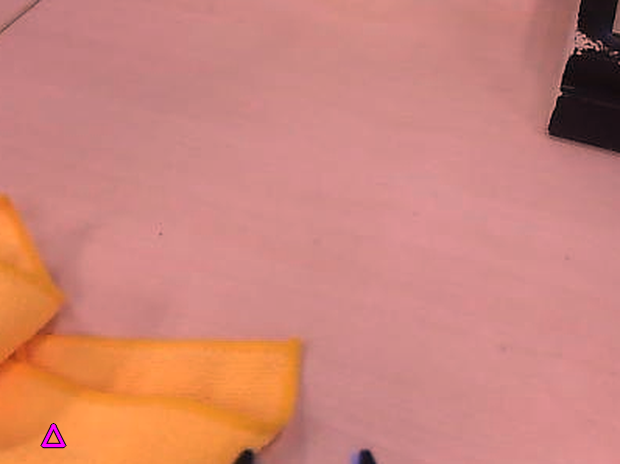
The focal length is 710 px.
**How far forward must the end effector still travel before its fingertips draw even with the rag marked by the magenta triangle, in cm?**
9.5

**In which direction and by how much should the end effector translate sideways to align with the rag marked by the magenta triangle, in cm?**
9.9 left

